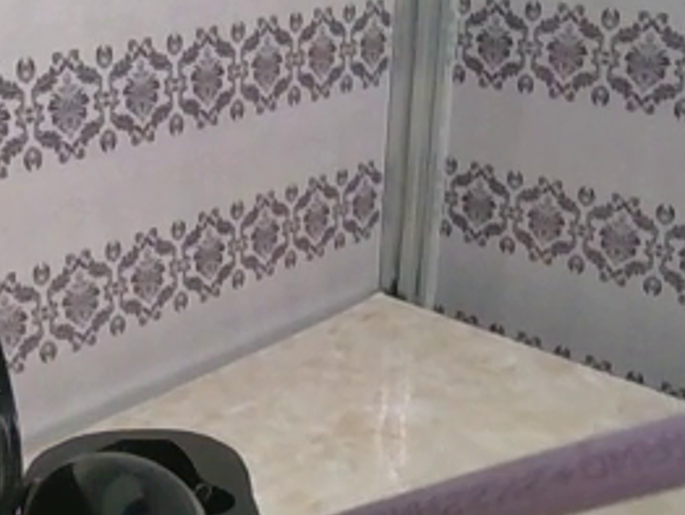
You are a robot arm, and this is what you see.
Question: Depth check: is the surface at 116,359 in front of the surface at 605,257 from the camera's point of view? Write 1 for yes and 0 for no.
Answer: 1

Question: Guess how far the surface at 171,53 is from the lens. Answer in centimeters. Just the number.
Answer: 68.5

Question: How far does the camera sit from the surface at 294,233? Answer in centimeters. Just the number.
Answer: 83.1

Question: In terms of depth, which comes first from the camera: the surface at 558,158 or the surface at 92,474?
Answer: surface at 92,474

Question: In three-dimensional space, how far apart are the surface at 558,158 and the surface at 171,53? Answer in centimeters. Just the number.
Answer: 31.9

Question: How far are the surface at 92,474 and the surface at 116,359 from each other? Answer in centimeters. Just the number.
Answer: 66.4

